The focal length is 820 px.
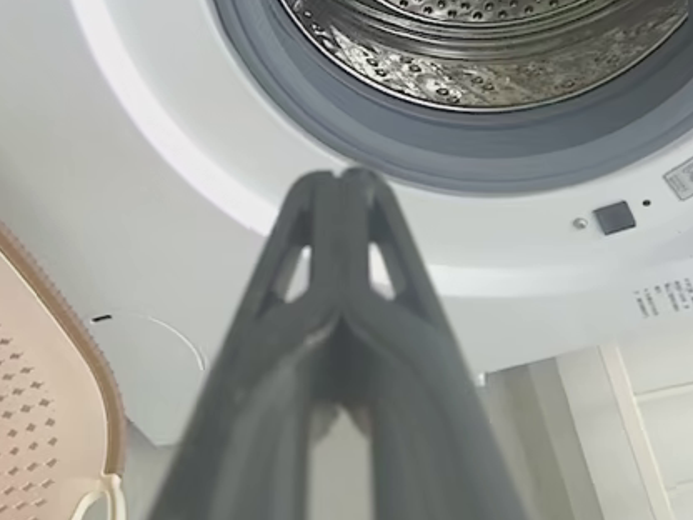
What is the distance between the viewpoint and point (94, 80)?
0.510 meters

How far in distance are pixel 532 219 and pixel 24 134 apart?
35.0 centimetres

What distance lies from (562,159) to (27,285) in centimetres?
35.6

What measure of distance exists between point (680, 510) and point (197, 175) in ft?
5.657

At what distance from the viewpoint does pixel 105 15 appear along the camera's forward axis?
0.494 meters

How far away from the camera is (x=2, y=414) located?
580 mm

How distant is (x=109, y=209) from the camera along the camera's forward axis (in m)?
0.581

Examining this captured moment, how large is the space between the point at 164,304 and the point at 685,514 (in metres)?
1.648

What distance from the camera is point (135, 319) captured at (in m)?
0.659

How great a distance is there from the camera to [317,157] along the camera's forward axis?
541 millimetres

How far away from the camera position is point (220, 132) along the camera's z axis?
0.543m

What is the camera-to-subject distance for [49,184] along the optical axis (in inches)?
22.56

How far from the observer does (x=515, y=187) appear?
0.548 meters

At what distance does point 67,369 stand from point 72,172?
133mm

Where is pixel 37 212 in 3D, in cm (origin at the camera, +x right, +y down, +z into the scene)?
(-22.4, -3.5, 59.3)

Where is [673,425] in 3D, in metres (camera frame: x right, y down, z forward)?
(0.751, 0.379, 1.945)

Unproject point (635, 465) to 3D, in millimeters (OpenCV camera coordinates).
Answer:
(673, 478, 1988)

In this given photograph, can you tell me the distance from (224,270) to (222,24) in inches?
7.44
